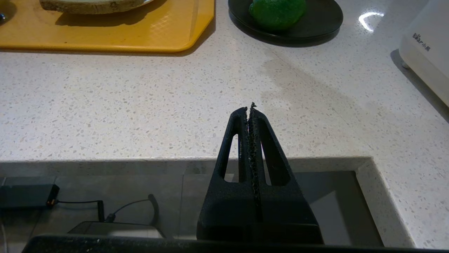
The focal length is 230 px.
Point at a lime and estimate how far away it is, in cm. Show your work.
Location: (277, 12)
Edges: (250, 15), (302, 15)
Apparent span = 302 - 250 = 52 px
Actual span ≈ 7.6 cm
Distance from the camera = focal length · actual span / apparent span = 230 · 7.6 / 52 = 33.6 cm
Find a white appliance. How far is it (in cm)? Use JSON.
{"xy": [428, 45], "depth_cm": 28.5}
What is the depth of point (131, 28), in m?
0.354
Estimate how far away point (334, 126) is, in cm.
26.9
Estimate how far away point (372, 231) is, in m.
0.261
